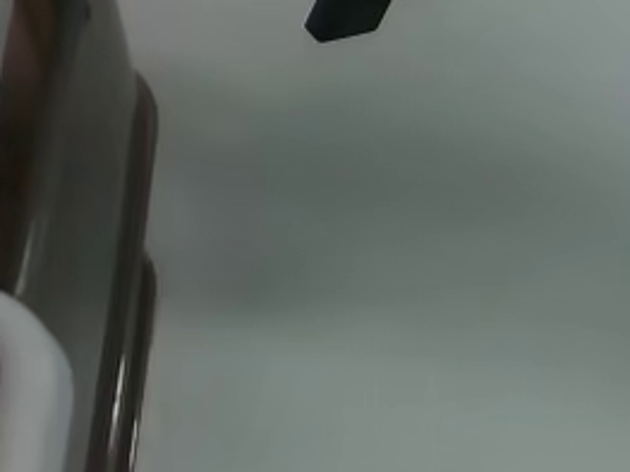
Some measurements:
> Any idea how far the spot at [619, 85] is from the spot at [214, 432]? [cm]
Just about 16.2 centimetres.
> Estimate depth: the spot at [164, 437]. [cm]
Around 40.8 centimetres.
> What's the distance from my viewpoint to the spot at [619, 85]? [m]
Roughly 0.450 metres from the viewpoint.
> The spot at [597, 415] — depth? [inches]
It's about 16.3 inches away.
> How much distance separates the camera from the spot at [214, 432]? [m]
The camera is 0.409 metres from the spot at [214, 432].
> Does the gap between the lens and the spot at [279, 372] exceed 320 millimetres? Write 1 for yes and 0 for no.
1
